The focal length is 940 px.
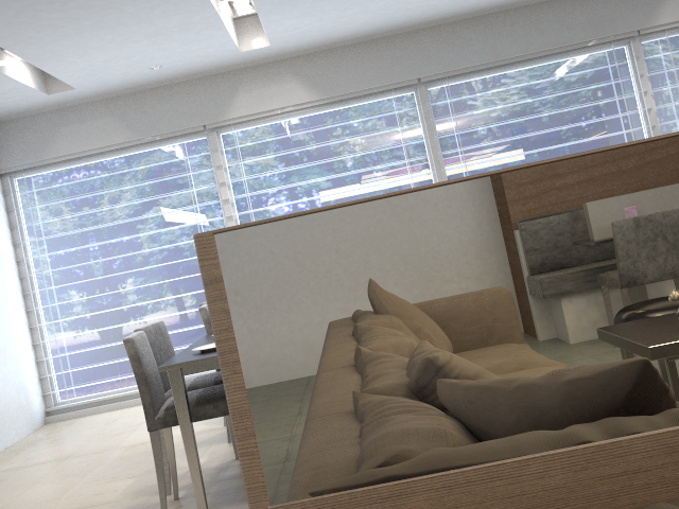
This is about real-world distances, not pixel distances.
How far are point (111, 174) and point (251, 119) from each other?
1264 millimetres

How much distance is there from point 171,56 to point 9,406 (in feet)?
9.36

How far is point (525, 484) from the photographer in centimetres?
108

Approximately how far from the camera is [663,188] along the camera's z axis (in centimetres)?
107

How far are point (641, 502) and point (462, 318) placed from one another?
0.92ft

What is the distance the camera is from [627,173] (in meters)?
1.07

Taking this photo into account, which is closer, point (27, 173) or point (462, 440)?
point (462, 440)

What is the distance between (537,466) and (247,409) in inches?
13.0

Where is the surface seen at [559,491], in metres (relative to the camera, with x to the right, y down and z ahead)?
(0.25, 0.26, 1.08)

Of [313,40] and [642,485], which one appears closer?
[642,485]

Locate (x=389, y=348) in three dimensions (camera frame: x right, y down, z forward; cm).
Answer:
(6, 11, 108)

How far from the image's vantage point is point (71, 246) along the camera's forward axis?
773 centimetres

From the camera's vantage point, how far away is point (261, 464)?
108cm

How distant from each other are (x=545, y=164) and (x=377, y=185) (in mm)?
6639

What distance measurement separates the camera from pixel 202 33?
6.12m

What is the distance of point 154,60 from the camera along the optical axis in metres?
6.60

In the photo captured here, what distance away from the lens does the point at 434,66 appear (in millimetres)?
7507

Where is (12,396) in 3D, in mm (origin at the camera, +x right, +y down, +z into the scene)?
(-2466, 1067, 7006)

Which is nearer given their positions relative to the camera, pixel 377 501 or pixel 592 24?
pixel 377 501

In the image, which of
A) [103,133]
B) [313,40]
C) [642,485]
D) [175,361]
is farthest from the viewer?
[103,133]

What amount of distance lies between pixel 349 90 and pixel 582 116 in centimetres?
190

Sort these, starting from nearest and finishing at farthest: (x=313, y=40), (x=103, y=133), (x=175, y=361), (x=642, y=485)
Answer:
1. (x=642, y=485)
2. (x=175, y=361)
3. (x=313, y=40)
4. (x=103, y=133)

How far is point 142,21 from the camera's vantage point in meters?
5.53
